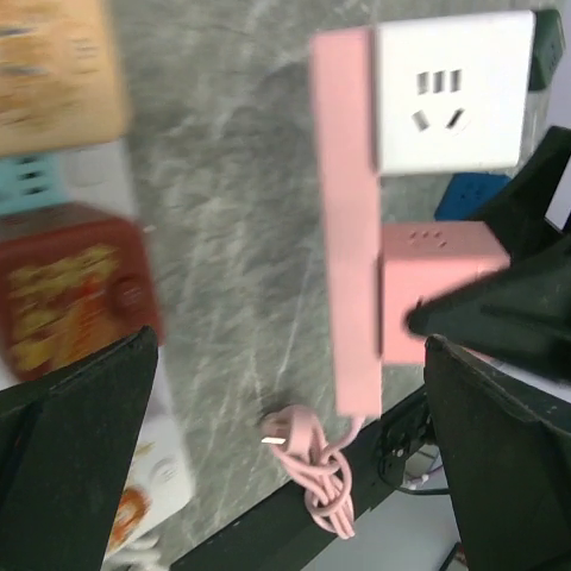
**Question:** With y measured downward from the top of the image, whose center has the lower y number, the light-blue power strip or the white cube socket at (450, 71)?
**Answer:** the white cube socket

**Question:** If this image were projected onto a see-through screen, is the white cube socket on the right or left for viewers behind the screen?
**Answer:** left

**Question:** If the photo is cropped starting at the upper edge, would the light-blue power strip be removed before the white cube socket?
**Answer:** no

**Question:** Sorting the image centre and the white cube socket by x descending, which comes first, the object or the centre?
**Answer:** the object

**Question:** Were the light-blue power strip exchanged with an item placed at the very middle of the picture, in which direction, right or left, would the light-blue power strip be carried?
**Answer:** right

